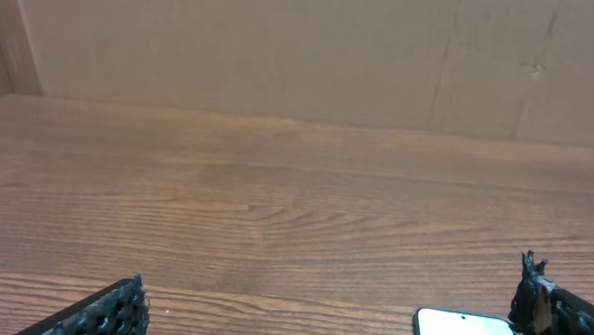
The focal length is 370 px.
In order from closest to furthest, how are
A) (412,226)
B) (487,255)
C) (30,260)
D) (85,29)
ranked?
(30,260) < (487,255) < (412,226) < (85,29)

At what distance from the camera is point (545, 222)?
40.2cm

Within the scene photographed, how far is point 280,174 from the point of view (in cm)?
46.6

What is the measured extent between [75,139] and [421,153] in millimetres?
493

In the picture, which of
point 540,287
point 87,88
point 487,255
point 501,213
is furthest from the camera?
point 87,88

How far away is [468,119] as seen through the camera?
594 millimetres

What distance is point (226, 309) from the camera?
28.8 centimetres

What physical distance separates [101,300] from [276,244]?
0.903 feet

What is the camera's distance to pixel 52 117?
586 millimetres

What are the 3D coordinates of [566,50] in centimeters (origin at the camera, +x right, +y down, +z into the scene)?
(41.1, -17.9, 52.7)

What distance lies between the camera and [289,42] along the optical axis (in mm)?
570

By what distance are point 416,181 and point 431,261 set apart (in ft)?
0.479

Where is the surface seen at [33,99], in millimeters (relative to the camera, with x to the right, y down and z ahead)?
(-447, -115, 646)

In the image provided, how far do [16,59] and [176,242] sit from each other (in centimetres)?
51.7

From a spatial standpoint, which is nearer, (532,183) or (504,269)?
(504,269)

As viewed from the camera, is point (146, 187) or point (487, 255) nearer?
point (487, 255)

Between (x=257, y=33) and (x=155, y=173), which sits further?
(x=257, y=33)

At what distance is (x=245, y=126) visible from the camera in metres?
0.587

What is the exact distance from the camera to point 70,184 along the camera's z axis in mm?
428

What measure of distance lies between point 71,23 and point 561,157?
2.631 ft

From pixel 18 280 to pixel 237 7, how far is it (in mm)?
436

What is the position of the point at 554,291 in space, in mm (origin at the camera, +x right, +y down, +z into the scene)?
(55, 27, 74)

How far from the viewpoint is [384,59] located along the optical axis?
56.5 centimetres
